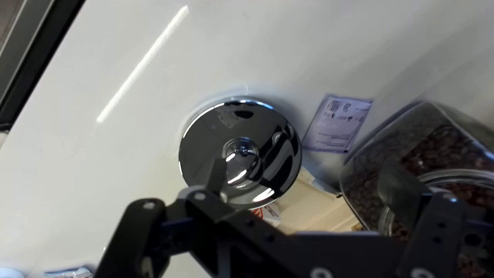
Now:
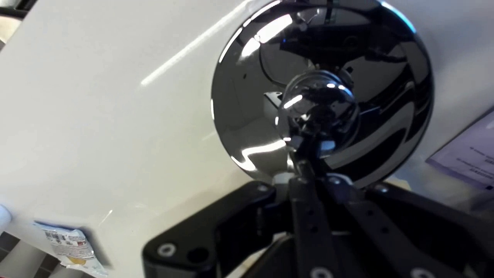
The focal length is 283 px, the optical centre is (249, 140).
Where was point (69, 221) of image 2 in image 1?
[72, 263]
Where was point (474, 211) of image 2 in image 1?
[345, 167]
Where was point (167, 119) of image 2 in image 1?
[123, 171]
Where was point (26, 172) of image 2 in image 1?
[28, 237]
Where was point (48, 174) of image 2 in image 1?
[47, 233]
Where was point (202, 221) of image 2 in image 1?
on the gripper
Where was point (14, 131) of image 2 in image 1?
[12, 211]
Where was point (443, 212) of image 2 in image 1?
on the gripper
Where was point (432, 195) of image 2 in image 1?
[316, 166]
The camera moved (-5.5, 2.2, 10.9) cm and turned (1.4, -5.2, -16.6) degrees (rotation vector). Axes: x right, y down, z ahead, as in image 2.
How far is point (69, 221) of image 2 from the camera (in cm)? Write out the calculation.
Match in image 1: (72, 263)
Lens distortion: small
With the camera's turn undone = (72, 263) rotated by (-1.4, 5.2, 16.6) degrees = (78, 214)
Parallax in x = 78 - 69 = 9 px, too small to triangulate
Depth by eye: about 34.5 cm
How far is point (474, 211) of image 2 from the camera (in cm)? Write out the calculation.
Match in image 1: (345, 167)
Lens distortion: small
With the camera's turn undone = (345, 167) rotated by (-1.4, 5.2, 16.6) degrees = (361, 206)
Parallax in x = 361 - 474 = -113 px
Pixels from centre = 361 - 249 = 112 px
Depth = (focal length * move right - pixels from centre * move ahead) / parallax = (283 * (-5.5) - 112 * 10.9) / (-113) = (-1556.5 - 1220.8) / (-113) = -2777.3 / (-113) = 24.6 cm
